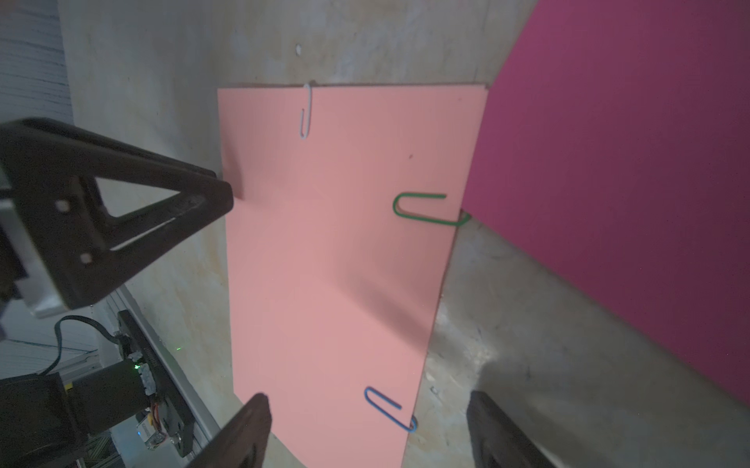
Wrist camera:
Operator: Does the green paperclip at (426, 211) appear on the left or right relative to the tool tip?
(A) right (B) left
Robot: A
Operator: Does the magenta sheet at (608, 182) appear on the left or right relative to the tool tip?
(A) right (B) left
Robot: A
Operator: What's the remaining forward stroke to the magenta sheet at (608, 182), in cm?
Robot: 0.6 centimetres.
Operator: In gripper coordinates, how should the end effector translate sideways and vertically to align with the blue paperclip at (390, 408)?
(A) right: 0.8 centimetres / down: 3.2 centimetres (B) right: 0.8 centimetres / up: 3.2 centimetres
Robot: A
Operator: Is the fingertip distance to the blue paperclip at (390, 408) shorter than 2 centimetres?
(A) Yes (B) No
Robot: B
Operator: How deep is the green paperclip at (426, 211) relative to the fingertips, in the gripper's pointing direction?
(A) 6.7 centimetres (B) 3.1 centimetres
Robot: B
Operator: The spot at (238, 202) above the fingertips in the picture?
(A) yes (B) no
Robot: A
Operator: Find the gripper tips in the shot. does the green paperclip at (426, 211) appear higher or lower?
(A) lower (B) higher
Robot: B
